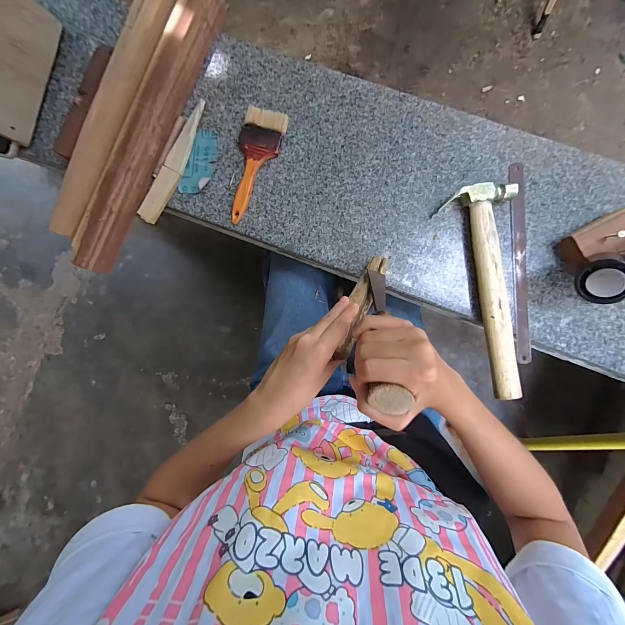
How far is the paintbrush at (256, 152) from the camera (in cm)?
46.7
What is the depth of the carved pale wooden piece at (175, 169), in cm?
47.5
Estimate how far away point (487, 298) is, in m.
0.42
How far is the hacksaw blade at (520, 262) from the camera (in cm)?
44.9
